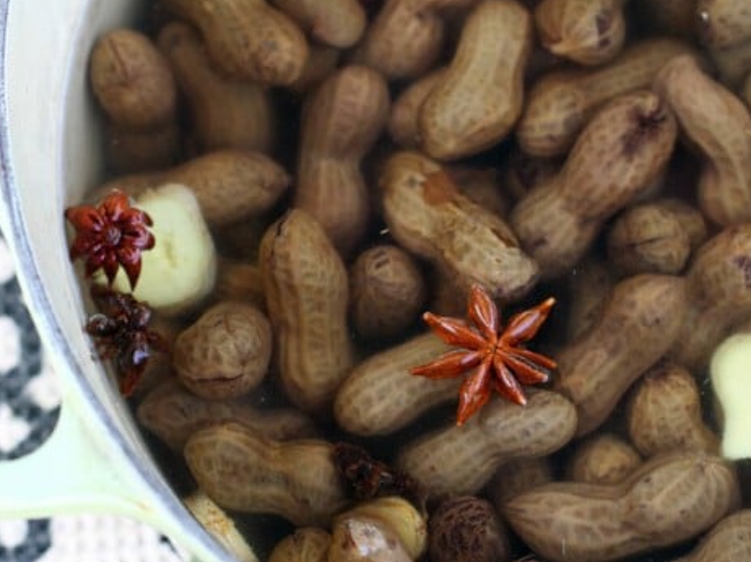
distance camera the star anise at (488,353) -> About 46.8 cm.
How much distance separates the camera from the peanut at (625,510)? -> About 47.1 cm.
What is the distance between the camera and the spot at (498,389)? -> About 47.3 cm.
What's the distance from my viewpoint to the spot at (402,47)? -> About 49.6 cm.
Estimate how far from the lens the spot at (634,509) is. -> About 47.0 cm.
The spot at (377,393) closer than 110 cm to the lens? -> Yes.
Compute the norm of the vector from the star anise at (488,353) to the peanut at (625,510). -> About 4.2 cm.
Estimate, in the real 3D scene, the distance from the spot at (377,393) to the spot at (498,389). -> About 2.4 cm.
